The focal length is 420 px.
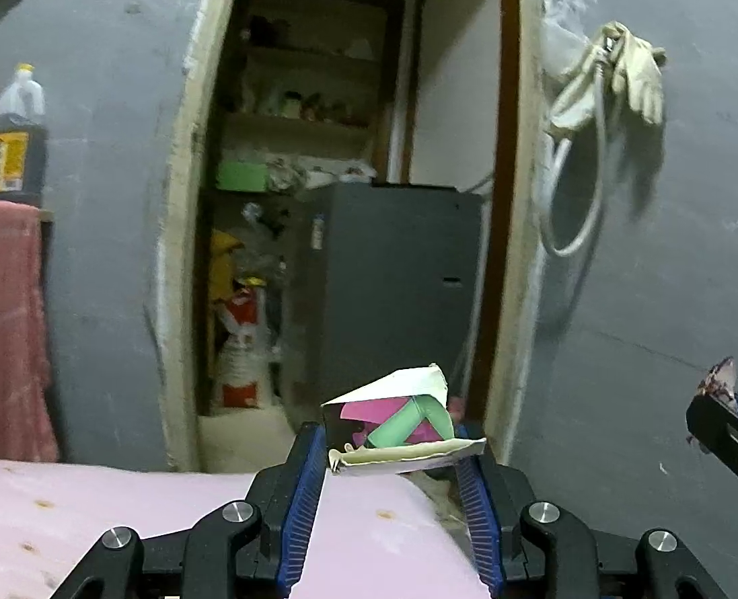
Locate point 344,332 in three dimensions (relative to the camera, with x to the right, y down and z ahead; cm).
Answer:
(-6.8, 9.0, 112.9)

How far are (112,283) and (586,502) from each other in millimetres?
1057

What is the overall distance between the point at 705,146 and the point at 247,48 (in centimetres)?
191.2

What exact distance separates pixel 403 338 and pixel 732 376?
1.083m

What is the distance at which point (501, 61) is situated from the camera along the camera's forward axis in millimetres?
899

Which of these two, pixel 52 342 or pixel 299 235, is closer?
pixel 52 342

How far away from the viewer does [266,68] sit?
1.768 meters

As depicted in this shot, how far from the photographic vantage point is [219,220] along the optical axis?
159.0 cm

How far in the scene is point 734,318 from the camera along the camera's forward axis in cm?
48.7

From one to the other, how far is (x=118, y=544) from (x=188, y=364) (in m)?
0.690

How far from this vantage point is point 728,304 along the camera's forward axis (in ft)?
1.639

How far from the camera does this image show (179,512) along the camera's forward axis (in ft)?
0.841

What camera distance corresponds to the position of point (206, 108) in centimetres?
63.7

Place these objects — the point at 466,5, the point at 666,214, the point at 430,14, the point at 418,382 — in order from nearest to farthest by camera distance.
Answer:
the point at 418,382 < the point at 666,214 < the point at 466,5 < the point at 430,14

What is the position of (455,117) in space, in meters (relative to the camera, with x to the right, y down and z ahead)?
(0.328, -0.712, 1.470)

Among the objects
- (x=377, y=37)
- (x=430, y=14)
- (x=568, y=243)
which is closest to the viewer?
(x=568, y=243)

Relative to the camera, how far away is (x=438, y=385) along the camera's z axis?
0.411 ft

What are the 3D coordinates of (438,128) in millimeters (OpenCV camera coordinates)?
(280, -713, 1598)

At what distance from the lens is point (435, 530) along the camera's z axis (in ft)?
0.875

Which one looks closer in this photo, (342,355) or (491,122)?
(342,355)

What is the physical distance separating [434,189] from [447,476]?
2.820 feet

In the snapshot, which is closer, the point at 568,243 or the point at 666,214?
the point at 666,214

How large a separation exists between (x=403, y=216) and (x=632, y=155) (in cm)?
63.7
